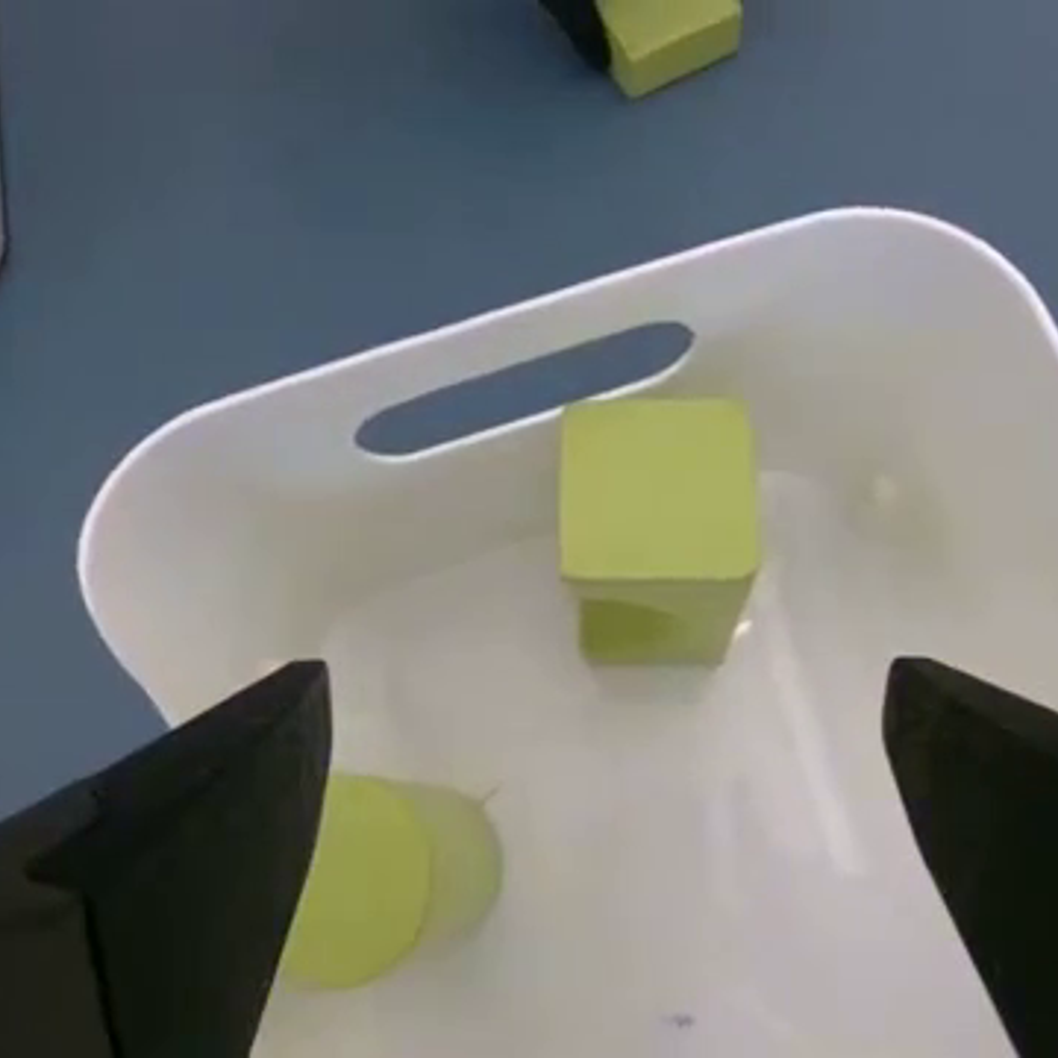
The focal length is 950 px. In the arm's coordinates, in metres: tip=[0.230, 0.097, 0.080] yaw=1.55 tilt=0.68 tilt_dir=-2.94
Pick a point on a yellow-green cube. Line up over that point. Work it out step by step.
Yellow-green cube: pixel (659, 524)
Spot straight below the gripper: (644, 750)
Offset right in the picture: about 0.006 m
Offset up in the picture: about 0.028 m
Picture right, in the arm's axes = (cos(yaw), sin(yaw)) = (cos(1.55), sin(1.55)) = (0.021, 1.000)
Picture up, in the arm's axes = (-sin(yaw), cos(yaw)) = (-1.000, 0.021)
Move = offset right * picture right + offset up * picture up = 0.006 * (0.021, 1.000) + 0.028 * (-1.000, 0.021) = (-0.028, 0.007) m
Goal = tip + move = (0.230, 0.097) + (-0.028, 0.007) = (0.202, 0.104) m
Length of the move = sqrt((-0.028)^2 + 0.007^2) = 0.029 m
Already lined up (within 0.02 m)? 0.029 >= 0.02, so no
